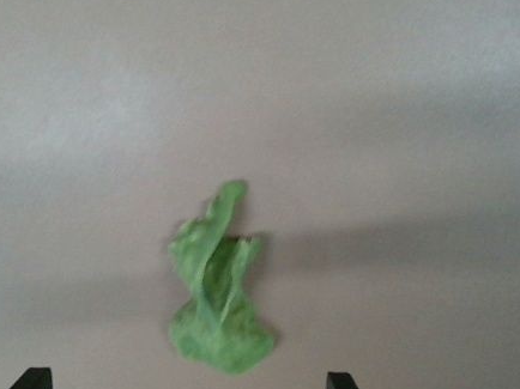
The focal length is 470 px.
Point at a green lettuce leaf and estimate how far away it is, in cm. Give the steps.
Location: (213, 330)
Opposite edges: (204, 216), (226, 371)
Apparent size = √((226 − 204)² + (371 − 216)²) = 157 px
True size ≈ 10.5 cm
Distance = focal length × true size ÷ apparent size = 470 × 10.5 ÷ 157 = 31.4 cm
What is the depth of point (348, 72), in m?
0.291
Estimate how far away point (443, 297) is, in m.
0.317
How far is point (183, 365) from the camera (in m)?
0.345
